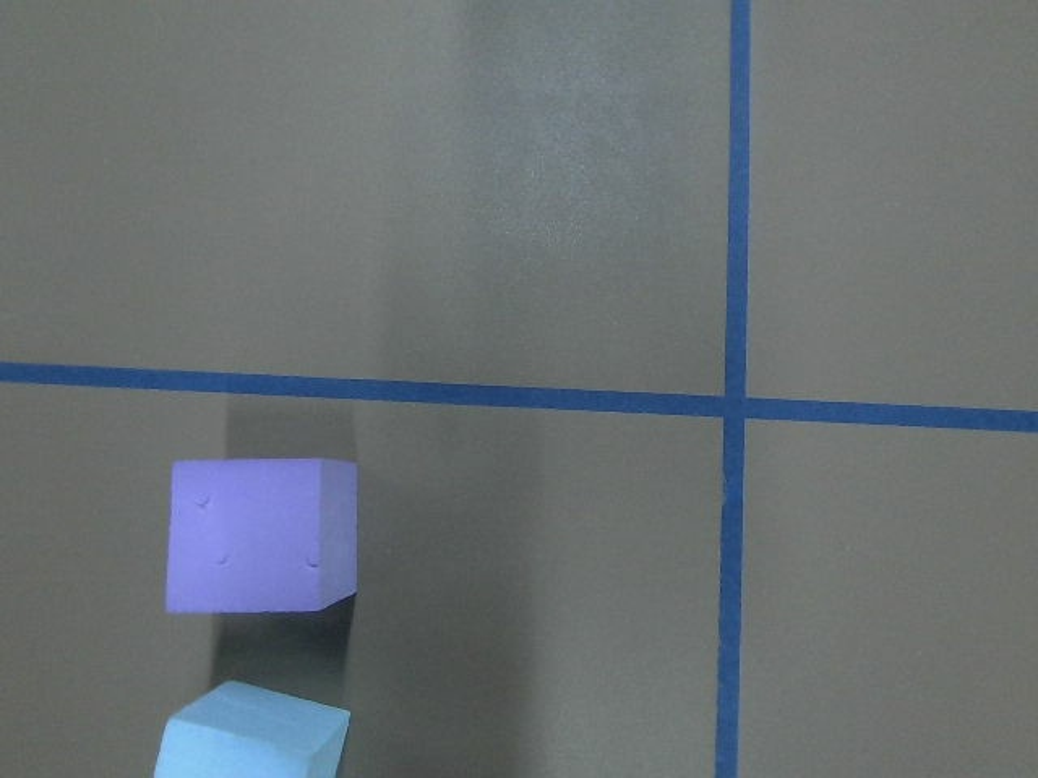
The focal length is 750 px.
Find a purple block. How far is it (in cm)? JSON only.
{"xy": [261, 527], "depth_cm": 29.6}
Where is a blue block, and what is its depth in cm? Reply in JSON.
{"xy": [244, 730], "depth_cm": 28.7}
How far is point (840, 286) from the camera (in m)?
0.37
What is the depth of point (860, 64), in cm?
38.2
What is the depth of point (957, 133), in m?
0.38
